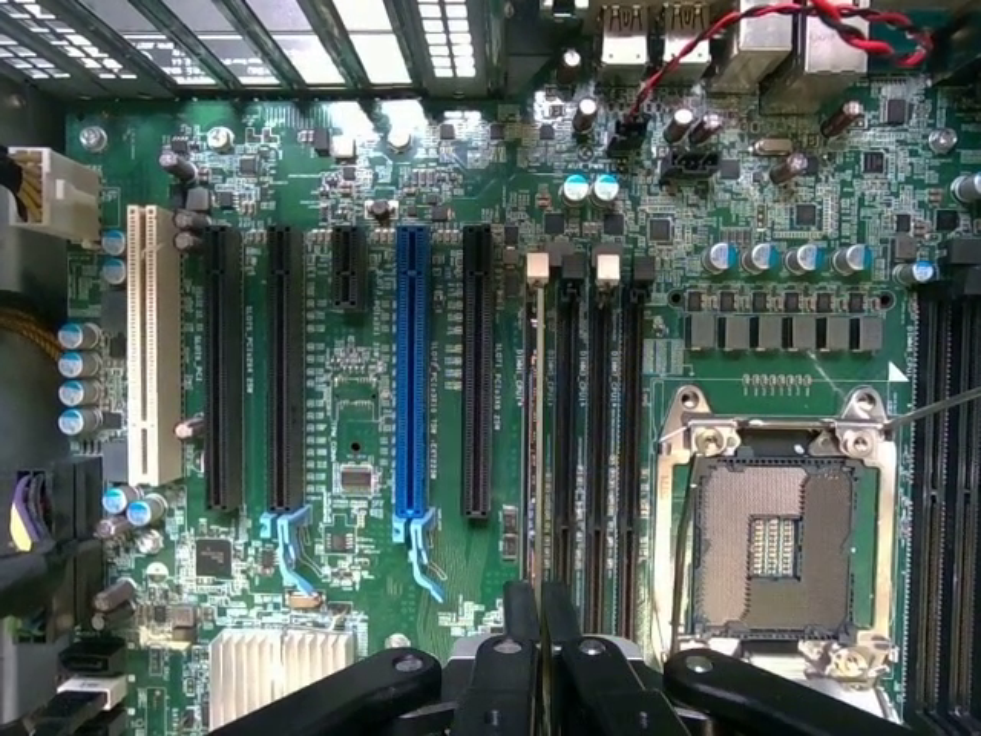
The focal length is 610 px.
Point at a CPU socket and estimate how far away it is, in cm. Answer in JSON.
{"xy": [774, 543], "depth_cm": 19.3}
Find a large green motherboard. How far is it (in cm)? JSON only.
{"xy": [385, 154], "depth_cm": 19.4}
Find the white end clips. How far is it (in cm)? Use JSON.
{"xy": [537, 266], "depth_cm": 17.5}
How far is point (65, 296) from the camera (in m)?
0.197
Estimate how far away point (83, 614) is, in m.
0.190
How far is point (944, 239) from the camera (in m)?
0.189
